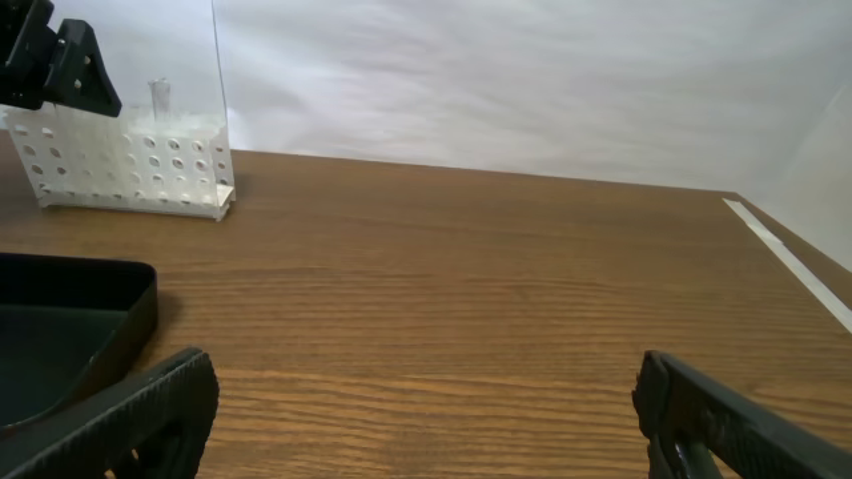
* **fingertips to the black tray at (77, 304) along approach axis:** 158 millimeters
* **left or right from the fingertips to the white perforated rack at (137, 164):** left
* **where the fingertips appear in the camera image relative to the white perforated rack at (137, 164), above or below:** below
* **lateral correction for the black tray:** left
